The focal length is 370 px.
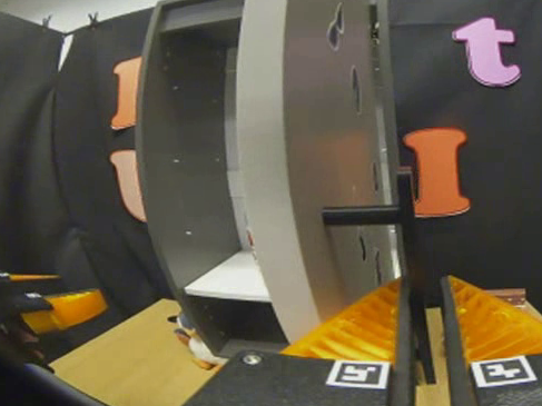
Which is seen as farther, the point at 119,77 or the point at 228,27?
the point at 119,77

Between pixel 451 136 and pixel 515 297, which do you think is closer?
pixel 515 297

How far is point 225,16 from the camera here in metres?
0.55

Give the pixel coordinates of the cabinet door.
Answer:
(298, 104)

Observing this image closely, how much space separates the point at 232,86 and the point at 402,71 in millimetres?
478

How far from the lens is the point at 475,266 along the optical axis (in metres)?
0.87

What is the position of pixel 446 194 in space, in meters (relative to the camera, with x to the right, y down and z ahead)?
(0.466, -0.019, 0.864)

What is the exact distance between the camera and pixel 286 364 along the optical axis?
85 mm

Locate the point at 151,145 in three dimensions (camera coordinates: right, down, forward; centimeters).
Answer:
(-21.7, -10.0, 59.6)

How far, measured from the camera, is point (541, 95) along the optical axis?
75.7 cm

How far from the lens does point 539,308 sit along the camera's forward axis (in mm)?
823

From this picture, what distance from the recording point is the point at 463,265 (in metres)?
0.88

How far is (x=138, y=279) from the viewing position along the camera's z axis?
124.5 cm

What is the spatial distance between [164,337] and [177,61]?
0.83 m

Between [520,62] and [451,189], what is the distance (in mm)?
498

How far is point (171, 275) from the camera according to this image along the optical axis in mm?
633

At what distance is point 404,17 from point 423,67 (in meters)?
0.20

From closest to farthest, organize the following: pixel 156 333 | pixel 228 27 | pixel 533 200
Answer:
1. pixel 228 27
2. pixel 533 200
3. pixel 156 333
